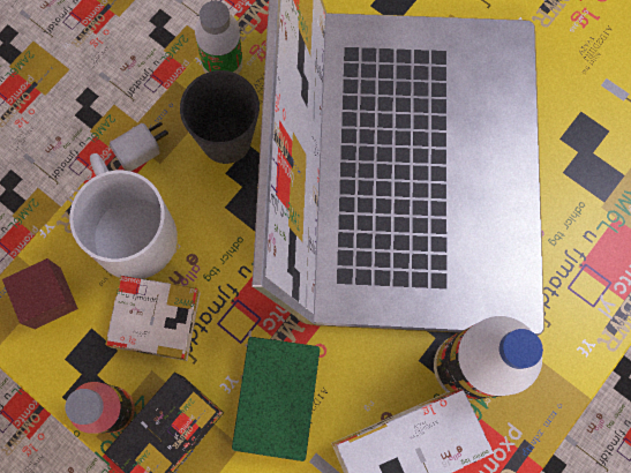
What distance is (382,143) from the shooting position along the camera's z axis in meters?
0.837

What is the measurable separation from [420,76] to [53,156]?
1178 mm

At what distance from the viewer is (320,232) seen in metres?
0.812

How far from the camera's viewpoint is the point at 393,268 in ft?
2.646

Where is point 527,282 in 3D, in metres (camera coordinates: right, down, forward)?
(0.214, 0.046, 0.808)

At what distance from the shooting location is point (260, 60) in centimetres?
86.8

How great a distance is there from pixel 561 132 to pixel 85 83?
4.229ft

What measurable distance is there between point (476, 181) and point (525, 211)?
58 millimetres

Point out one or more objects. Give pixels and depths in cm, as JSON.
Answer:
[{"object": "box", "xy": [412, 449], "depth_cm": 70.1}, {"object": "plug", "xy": [137, 145], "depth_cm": 80.4}, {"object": "cup", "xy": [220, 114], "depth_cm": 84.0}, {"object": "sponge", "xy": [276, 398], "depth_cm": 75.3}]

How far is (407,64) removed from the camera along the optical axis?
860mm

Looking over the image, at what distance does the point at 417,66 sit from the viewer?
859 millimetres

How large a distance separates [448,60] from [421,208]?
171 mm

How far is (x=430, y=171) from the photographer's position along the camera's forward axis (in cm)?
83.2

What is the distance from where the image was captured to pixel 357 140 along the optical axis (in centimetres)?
83.8

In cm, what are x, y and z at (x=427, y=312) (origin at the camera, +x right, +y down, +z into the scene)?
(11.2, 7.6, 79.7)
